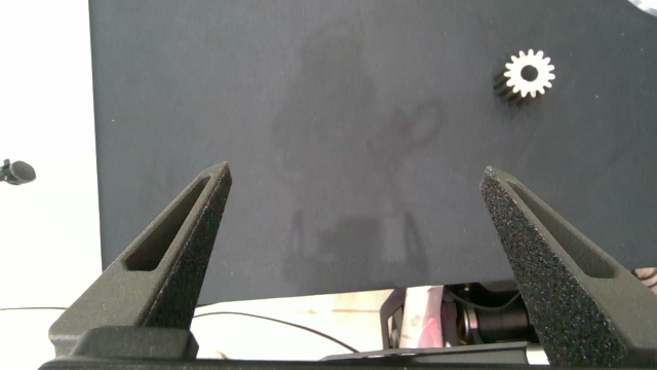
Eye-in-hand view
**How far back from the lens is point (631, 252)?**
Measured from the camera, point (631, 252) is 29.7cm away.

**please estimate depth for point (639, 35)**
By my estimate, point (639, 35) is 30.8cm from the camera.

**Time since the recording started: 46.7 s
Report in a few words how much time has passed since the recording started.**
46.7 seconds

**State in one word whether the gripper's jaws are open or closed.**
Open

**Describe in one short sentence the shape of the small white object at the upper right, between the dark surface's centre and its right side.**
It is round with teeth around its edge and a hole in the middle.

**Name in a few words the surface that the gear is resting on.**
A flat dark grey surface

**Estimate the distance between the camera and the gear at (529, 73).**
In this image, the depth of the gear at (529, 73) is roughly 29.6cm.

**Say how far point (368, 257) is from the gear at (529, 73).**
Going straight from point (368, 257) to the gear at (529, 73) covers 22.1cm.

